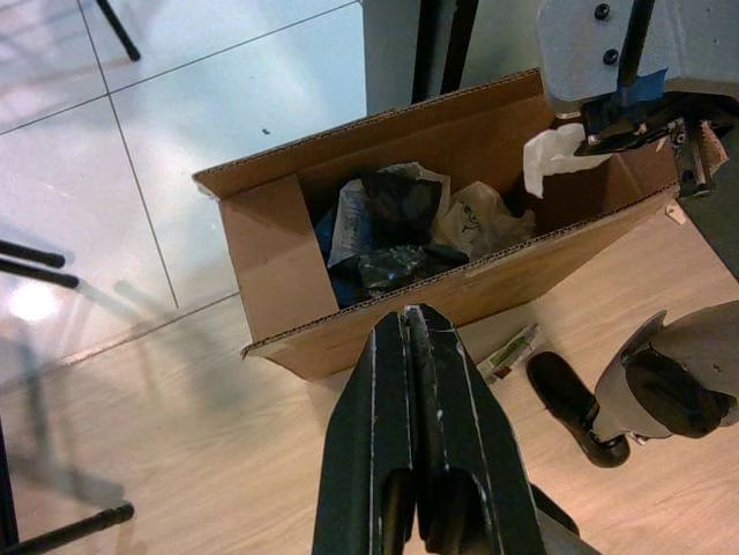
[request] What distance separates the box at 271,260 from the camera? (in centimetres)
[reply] 45.9 centimeters
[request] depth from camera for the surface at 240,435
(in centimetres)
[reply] 69.9 centimeters
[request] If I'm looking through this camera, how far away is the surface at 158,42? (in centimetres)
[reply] 92.3 centimeters
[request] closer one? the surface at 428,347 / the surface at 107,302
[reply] the surface at 428,347
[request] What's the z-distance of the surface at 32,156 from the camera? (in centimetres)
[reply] 85.0 centimeters
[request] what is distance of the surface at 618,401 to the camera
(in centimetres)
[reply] 46.3 centimeters
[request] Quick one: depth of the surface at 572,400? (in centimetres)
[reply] 67.1 centimeters
